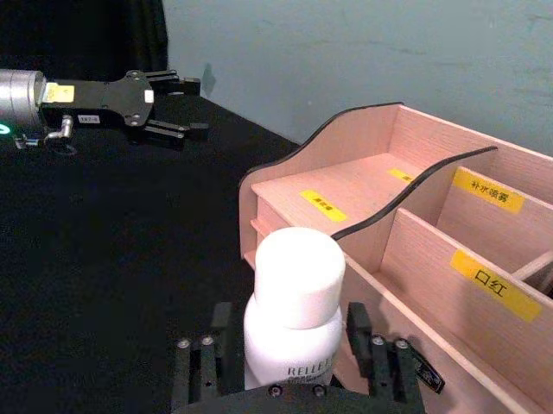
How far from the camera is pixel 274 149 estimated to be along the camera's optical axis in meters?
0.587

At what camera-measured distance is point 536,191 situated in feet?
0.853

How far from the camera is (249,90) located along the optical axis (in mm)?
686

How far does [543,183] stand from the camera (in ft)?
0.835

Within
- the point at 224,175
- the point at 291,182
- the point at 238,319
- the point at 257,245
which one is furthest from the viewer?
the point at 224,175

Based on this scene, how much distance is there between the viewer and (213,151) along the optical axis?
22.34 inches

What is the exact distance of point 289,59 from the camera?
0.565 metres

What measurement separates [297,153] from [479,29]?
22.5cm

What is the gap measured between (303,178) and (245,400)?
9.33 inches

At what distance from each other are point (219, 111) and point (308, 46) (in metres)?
0.288

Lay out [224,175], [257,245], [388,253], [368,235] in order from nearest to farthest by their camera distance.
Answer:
[368,235] < [388,253] < [257,245] < [224,175]

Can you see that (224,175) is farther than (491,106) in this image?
Yes

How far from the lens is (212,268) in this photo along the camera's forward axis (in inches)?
13.14

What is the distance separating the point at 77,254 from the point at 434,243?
32.6 cm

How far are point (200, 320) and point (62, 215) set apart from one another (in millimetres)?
234

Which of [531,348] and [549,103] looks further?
[549,103]

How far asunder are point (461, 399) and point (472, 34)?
34.3cm

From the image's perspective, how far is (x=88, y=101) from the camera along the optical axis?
1.041ft

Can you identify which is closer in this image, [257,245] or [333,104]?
[257,245]

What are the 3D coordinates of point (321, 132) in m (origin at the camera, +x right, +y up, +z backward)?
(0.044, 0.070, -0.317)

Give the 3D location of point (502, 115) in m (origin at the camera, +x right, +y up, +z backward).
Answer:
(0.233, 0.094, -0.344)

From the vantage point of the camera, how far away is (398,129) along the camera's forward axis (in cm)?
35.9

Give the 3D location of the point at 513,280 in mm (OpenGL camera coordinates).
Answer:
(129, -40, -182)
